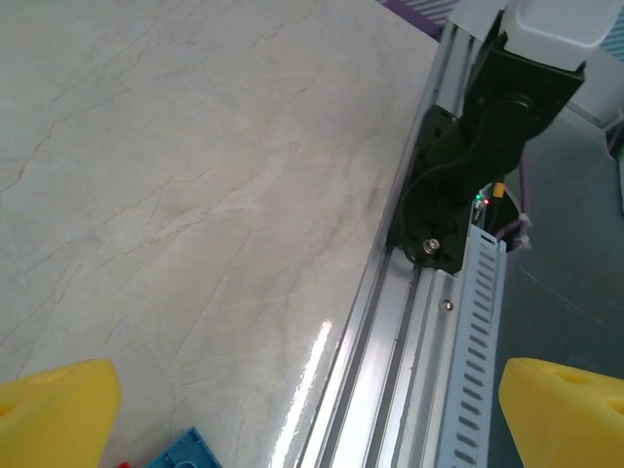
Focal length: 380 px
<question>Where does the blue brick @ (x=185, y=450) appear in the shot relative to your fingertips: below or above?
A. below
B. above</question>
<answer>A</answer>
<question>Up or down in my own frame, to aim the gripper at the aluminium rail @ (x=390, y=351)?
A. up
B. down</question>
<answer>B</answer>
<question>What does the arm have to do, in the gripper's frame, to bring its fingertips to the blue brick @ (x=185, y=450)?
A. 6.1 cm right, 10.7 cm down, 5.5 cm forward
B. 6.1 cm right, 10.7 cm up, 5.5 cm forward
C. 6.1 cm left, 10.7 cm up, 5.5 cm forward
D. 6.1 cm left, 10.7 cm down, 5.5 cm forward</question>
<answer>D</answer>
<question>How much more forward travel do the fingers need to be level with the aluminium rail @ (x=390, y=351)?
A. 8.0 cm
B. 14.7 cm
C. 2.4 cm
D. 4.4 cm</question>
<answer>B</answer>
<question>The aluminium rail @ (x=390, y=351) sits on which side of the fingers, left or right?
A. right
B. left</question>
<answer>A</answer>
